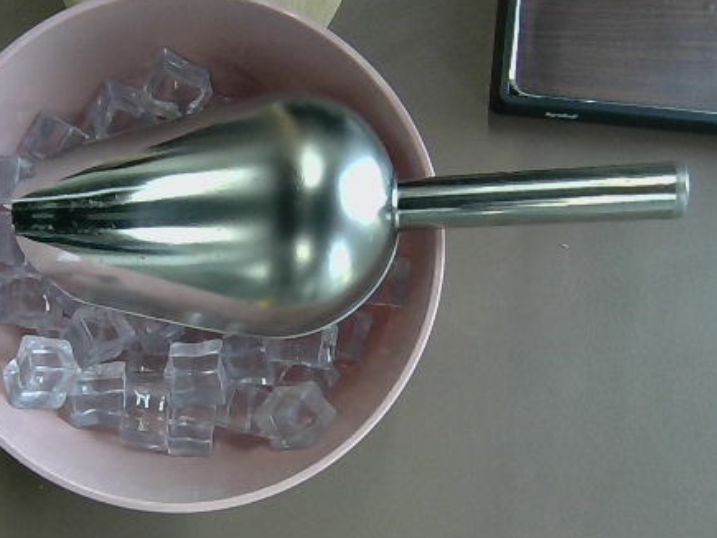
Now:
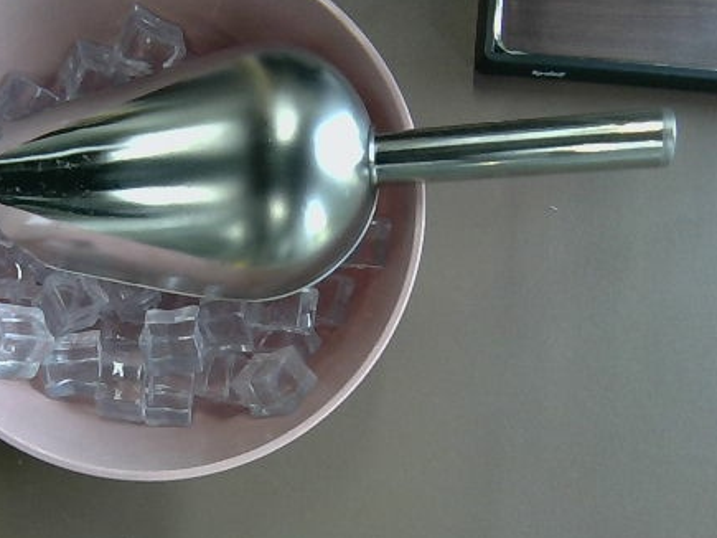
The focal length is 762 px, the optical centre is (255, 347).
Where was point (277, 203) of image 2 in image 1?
[303, 246]
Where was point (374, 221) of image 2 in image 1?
[395, 262]
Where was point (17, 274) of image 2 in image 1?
[45, 306]
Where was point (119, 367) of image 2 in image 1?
[143, 398]
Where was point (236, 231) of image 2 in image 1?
[261, 271]
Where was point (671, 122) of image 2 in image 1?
[684, 177]
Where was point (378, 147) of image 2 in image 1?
[400, 193]
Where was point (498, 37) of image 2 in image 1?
[513, 79]
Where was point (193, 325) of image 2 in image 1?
[216, 359]
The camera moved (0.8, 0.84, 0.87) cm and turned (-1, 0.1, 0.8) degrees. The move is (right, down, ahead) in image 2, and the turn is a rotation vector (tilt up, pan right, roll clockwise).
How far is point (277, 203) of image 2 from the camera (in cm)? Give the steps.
Same point in image 1: (303, 246)
Lens distortion: small
With the camera's turn undone = (303, 246) rotated by (1, -0.1, -0.8) degrees = (300, 232)
Disparity in y = 232 - 203 = 29 px
Pixels from centre = 232 - 347 = -115 px
Depth = (focal length × move down - pixels from centre × move ahead) / disparity = (762 × 0.84 - (-115) × 0.87) / 29 = (640.08 - (-100.05)) / 29 = 740.13 / 29 = 25.5 cm
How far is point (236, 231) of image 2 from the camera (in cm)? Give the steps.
Same point in image 1: (261, 271)
Lens distortion: small
With the camera's turn undone = (261, 271) rotated by (1, -0.1, -0.8) degrees = (259, 257)
Disparity in y = 257 - 231 = 26 px
Pixels from centre = 257 - 347 = -90 px
Depth = (focal length × move down - pixels from centre × move ahead) / disparity = (762 × 0.84 - (-90) × 0.87) / 26 = (640.08 - (-78.3)) / 26 = 718.38 / 26 = 27.6 cm
